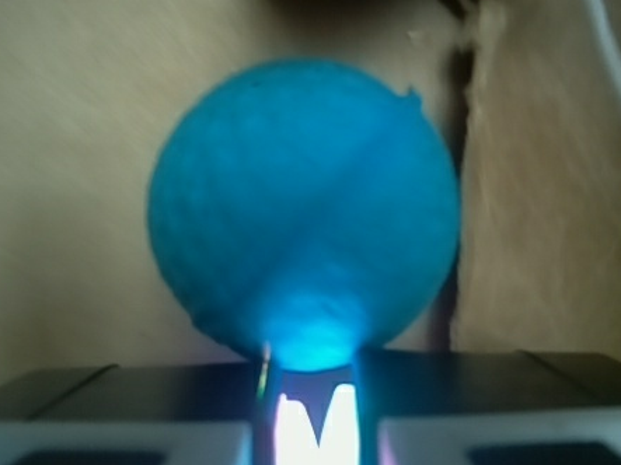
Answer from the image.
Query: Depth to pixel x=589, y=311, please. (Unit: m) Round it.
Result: 0.10 metres.
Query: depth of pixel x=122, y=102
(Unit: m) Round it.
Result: 0.08 metres.
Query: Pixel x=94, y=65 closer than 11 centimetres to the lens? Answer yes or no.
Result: Yes.
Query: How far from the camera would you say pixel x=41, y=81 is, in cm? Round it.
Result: 8 centimetres.
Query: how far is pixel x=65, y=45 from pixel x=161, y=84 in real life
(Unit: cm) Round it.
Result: 2 centimetres.
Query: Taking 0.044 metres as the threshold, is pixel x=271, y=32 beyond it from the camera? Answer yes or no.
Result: Yes.
